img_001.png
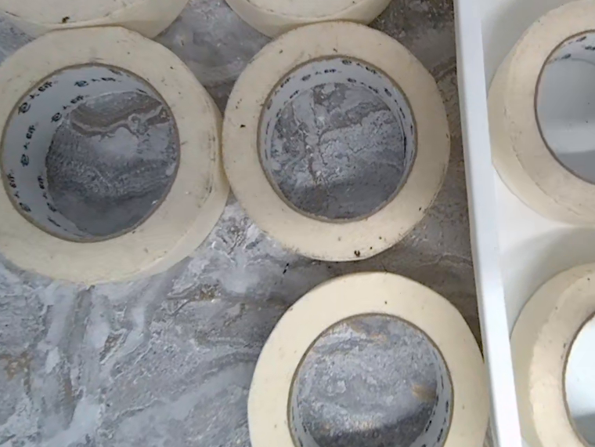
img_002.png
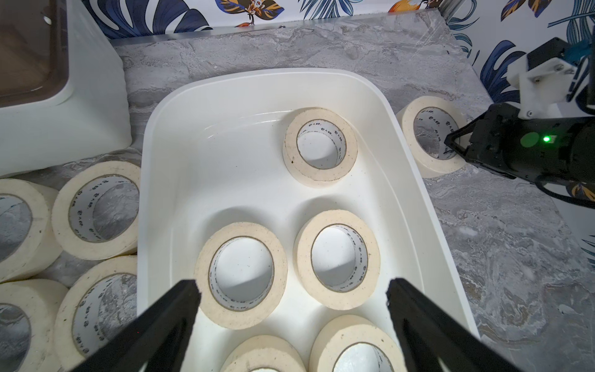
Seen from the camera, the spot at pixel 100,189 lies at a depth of 28.8 cm.
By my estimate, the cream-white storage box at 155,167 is 23.8 cm from the camera.
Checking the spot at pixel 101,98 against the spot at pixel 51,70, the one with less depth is the spot at pixel 51,70.
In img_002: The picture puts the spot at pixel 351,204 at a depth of 33.8 cm.
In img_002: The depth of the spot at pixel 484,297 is 32.0 cm.
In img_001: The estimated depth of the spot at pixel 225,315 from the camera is 29.9 cm.
